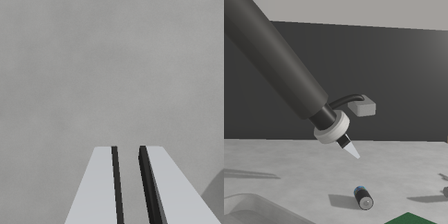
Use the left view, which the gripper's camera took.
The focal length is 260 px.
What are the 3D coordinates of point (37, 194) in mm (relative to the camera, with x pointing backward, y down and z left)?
(-164, 54, 49)

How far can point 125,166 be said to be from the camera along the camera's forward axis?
159 millimetres

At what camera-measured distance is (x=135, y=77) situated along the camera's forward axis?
0.545 ft

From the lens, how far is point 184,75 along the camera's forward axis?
16.2 cm

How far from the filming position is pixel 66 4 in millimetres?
181

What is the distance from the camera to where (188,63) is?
163mm

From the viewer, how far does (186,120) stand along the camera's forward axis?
158mm

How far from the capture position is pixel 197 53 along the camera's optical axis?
16.3cm

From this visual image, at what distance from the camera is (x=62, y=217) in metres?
0.160

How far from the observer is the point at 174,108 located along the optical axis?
16.0 cm
